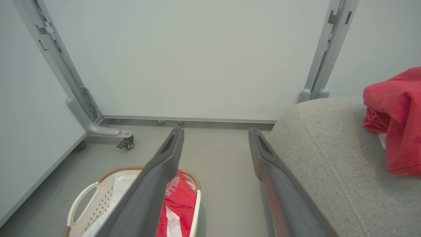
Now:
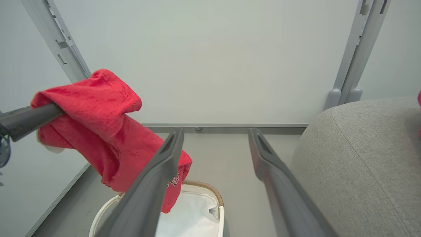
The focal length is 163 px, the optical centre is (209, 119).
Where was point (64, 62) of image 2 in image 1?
[44, 49]
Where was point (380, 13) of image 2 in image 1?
[345, 23]
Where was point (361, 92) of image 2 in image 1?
[328, 93]
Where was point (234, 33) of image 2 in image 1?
[217, 31]
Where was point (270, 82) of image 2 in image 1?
[248, 80]
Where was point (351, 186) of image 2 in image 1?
[306, 165]
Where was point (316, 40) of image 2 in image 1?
[290, 44]
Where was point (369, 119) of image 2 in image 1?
[325, 112]
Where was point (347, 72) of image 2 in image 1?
[316, 74]
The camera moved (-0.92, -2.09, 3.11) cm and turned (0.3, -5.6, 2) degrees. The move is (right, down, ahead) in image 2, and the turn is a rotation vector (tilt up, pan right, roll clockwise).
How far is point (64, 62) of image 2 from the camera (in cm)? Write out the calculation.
In image 1: (44, 49)
Lens distortion: too large to triangulate
Depth by eye ≈ 54.1 cm
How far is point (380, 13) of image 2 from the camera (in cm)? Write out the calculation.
In image 1: (345, 23)
Lens distortion: too large to triangulate
Depth by eye ≈ 40.2 cm
